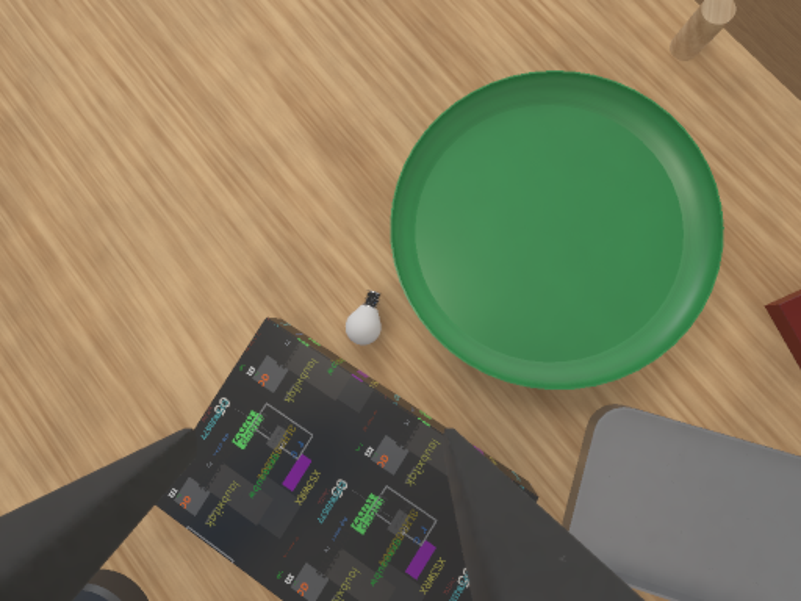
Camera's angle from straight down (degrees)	6 deg
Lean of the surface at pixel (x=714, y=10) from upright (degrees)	90 deg
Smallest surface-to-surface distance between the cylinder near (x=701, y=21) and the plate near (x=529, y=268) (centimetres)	5.2 cm
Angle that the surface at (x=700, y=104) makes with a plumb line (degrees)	90 deg
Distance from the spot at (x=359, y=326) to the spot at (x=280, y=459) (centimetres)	10.5 cm
